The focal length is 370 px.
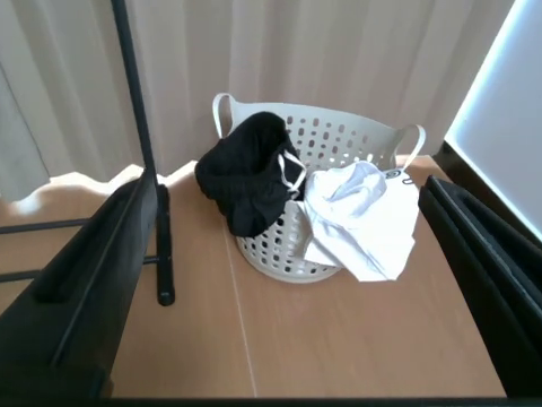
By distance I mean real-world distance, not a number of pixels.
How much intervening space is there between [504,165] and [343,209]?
74.0cm

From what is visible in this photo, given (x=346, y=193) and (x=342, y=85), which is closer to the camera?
(x=346, y=193)

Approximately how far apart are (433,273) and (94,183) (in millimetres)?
1048

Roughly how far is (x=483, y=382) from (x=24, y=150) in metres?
1.288

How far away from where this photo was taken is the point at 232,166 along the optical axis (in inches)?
28.49

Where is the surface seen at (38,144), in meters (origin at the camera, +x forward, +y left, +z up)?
(1.025, 0.657, 0.168)

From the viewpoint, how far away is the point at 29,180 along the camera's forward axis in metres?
1.050

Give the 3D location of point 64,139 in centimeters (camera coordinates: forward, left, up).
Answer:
(105.8, 60.1, 18.6)

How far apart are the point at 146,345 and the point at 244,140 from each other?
503 millimetres

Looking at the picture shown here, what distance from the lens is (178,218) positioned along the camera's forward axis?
109.8 centimetres

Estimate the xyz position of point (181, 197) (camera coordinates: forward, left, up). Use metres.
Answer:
(1.165, 0.284, 0.020)

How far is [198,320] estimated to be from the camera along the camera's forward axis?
86.9cm

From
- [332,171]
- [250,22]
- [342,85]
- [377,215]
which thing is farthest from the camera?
[342,85]

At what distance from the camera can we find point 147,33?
86.8cm

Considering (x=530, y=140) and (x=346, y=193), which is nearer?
(x=346, y=193)

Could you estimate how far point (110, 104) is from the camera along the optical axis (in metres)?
1.020

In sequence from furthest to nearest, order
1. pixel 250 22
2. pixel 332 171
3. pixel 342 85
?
pixel 342 85, pixel 250 22, pixel 332 171

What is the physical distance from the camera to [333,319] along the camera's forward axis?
35.52 inches

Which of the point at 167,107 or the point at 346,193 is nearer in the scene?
the point at 346,193

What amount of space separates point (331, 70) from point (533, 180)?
64.3 cm

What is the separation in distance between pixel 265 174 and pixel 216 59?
1.581ft

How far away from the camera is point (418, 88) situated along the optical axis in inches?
46.50

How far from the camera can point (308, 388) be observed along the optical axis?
0.781 metres
